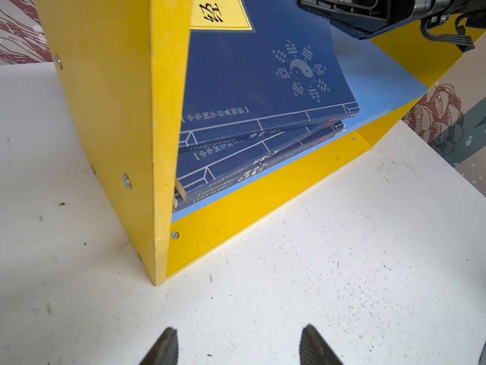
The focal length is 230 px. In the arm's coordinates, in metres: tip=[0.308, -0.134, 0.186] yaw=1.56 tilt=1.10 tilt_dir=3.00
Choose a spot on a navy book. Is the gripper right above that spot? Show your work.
Navy book: pixel (266, 82)
Where the gripper would land: (190, 364)
Error right in the image ≈ 0.017 m
Error up in the image ≈ 0.155 m
Image right, in the arm's axes = (cos(yaw), sin(yaw)) = (cos(1.56), sin(1.56)) = (0.011, 1.000)
Image up, in the arm's axes = (-sin(yaw), cos(yaw)) = (-1.000, 0.011)
Move = error right × image right + error up × image up = 0.017 × (0.011, 1.000) + 0.155 × (-1.000, 0.011) = (-0.155, 0.019) m
New position = tip + move = (0.308, -0.134) + (-0.155, 0.019) = (0.153, -0.115) m
Length of the move = √((-0.155)² + 0.019²) = 0.156 m
Lined up (within 0.02 m)? 0.156 ≥ 0.02, so no
